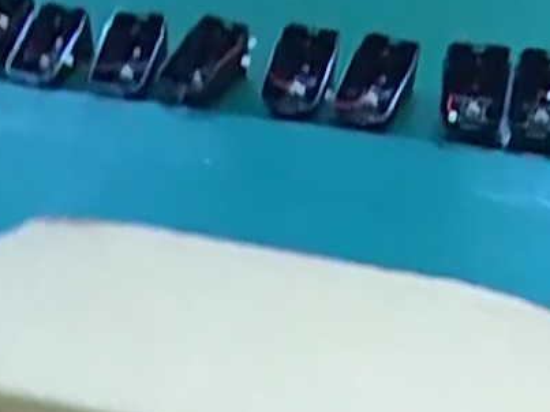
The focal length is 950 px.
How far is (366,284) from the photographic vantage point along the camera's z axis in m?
0.484

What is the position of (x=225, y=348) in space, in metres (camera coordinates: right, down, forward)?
(-0.026, 0.076, 0.510)

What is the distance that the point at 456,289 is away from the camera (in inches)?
18.71

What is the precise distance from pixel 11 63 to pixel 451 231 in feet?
1.164

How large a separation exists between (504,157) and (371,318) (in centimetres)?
17.9

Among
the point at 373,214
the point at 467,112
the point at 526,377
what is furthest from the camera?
the point at 373,214

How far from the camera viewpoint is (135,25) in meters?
0.725

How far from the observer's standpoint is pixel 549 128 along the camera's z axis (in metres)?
0.613

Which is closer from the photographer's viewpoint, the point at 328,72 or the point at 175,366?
the point at 175,366

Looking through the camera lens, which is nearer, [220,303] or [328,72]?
[220,303]

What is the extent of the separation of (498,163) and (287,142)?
165 mm

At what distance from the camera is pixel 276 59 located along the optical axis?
687 millimetres

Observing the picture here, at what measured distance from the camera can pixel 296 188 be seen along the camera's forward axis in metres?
0.743

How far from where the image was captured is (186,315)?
51.2 cm

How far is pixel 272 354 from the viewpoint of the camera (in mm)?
504

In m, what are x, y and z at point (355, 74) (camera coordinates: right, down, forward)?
(0.057, -0.093, 0.676)

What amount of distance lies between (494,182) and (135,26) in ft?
0.971

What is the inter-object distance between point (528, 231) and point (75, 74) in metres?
0.353

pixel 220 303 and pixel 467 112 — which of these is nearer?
pixel 220 303

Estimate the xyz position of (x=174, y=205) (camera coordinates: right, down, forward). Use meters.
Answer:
(-0.083, -0.001, 0.788)

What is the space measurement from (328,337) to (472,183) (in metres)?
0.190

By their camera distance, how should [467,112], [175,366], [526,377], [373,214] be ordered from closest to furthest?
[526,377] → [175,366] → [467,112] → [373,214]

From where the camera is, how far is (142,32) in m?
0.721
